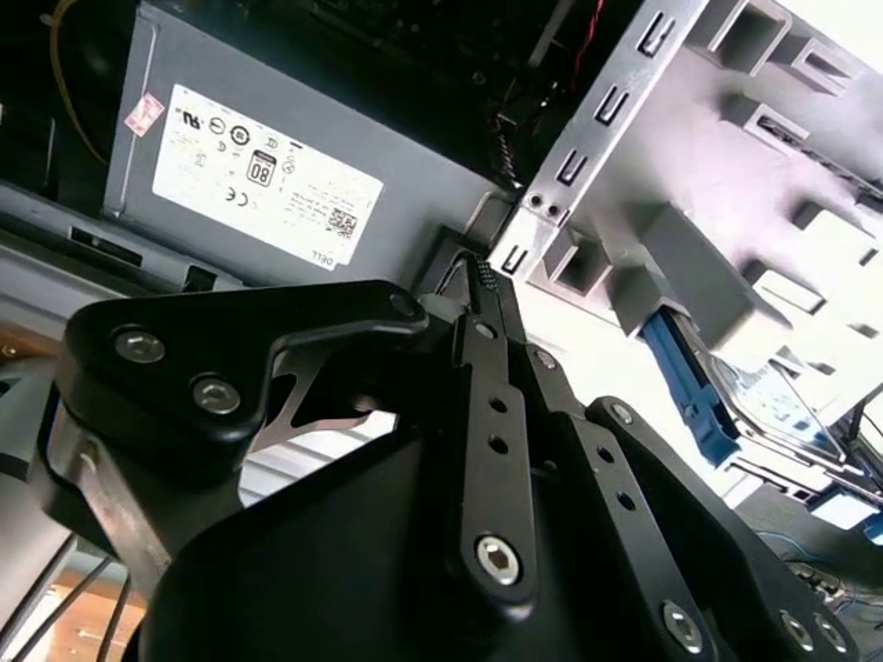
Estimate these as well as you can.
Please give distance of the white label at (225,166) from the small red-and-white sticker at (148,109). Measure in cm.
Around 3.0 centimetres, point to point.
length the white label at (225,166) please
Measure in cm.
Looks like 7.7 centimetres.
